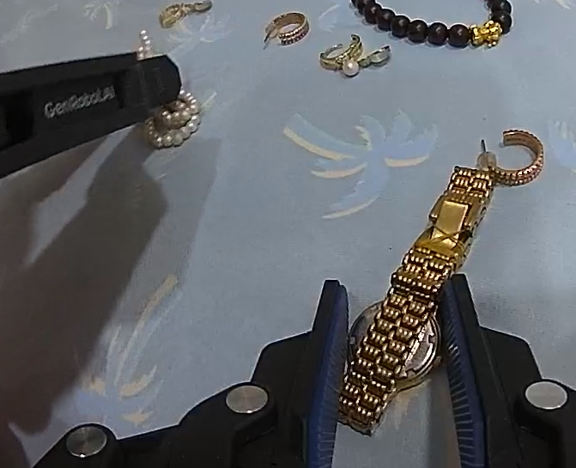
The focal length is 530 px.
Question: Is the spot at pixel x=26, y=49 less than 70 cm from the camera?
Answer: Yes.

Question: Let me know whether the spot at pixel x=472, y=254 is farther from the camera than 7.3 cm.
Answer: Yes.

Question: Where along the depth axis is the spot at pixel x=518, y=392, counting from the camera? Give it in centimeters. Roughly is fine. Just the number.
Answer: 8

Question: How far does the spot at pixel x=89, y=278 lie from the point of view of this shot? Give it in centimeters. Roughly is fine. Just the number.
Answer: 18

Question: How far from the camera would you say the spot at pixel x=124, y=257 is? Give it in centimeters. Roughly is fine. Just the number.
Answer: 18

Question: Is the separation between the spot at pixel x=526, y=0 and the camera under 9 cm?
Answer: No.

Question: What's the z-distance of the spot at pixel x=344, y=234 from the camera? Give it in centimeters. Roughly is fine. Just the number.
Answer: 15

